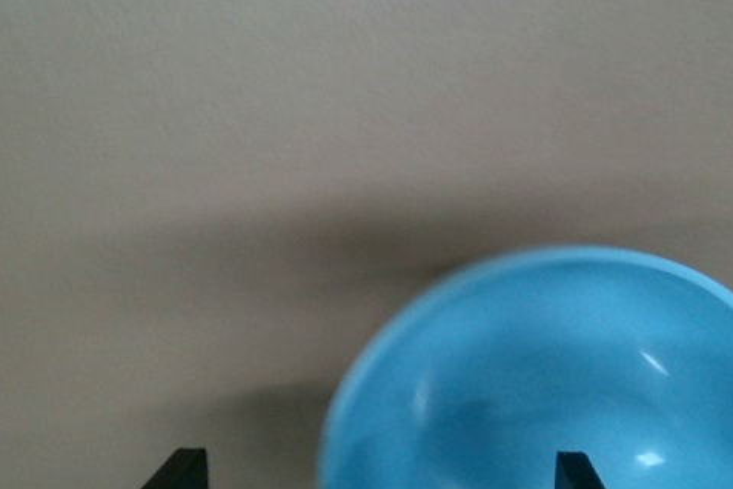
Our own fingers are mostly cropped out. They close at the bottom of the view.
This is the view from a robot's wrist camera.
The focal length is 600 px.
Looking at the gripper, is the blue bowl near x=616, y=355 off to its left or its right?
Right
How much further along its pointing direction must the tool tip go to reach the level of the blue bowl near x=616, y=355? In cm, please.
3.3 centimeters
